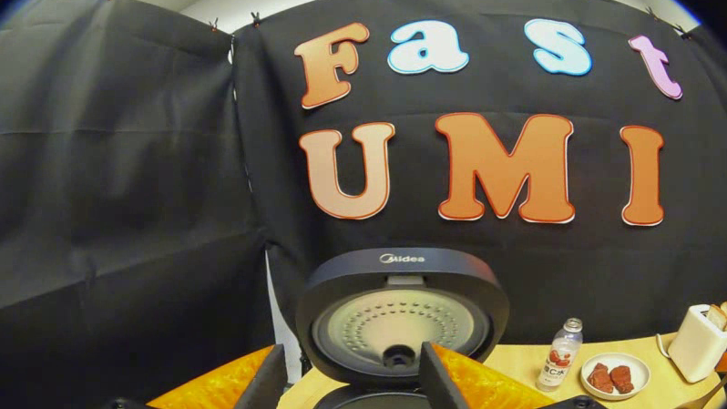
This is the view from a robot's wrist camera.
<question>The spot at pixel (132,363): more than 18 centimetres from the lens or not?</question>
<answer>Yes.</answer>
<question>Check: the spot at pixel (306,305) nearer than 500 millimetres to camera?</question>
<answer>Yes.</answer>
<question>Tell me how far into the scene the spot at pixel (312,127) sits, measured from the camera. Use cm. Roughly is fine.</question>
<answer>94 centimetres.</answer>
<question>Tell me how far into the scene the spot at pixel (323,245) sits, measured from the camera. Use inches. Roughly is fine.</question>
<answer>39 inches.</answer>
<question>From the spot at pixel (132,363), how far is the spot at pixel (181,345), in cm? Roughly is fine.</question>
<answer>19 centimetres.</answer>
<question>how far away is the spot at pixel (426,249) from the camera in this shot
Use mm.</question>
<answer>249 millimetres.</answer>
